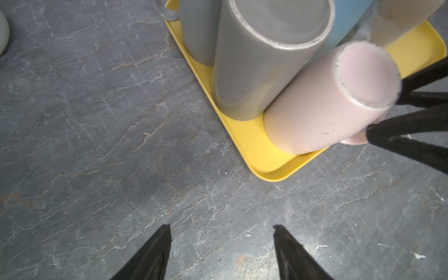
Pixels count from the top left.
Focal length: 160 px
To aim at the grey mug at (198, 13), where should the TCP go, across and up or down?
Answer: left 0.021 m, up 0.125 m
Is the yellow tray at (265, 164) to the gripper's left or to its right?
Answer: right
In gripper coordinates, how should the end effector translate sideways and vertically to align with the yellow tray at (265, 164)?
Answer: right 0.056 m, down 0.024 m
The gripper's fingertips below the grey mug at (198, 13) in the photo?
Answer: yes
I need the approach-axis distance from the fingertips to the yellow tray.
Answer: about 0.103 m
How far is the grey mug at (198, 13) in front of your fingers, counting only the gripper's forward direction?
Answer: about 0.131 m
